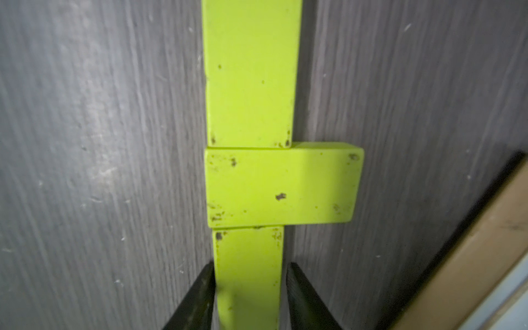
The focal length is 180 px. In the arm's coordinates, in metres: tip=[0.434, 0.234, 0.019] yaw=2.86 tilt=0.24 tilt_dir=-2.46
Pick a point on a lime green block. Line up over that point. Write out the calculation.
Lime green block: at (250, 30)
Going straight down, the gripper lands at: (256, 271)
Offset right in the image ≈ -0.004 m
Offset up in the image ≈ 0.097 m
Image right, in the arm's axes = (cos(yaw), sin(yaw)) = (cos(2.86), sin(2.86)) = (-0.961, 0.278)
Image up, in the arm's axes = (-sin(yaw), cos(yaw)) = (-0.278, -0.961)
Move = offset right × image right + offset up × image up = -0.004 × (-0.961, 0.278) + 0.097 × (-0.278, -0.961) = (-0.023, -0.094) m
Target = tip + move = (0.434, 0.234) + (-0.023, -0.094) = (0.411, 0.140) m
Distance to move = √((-0.023)² + (-0.094)²) = 0.097 m
Lined up already (within 0.02 m)? 0.097 ≥ 0.02, so no
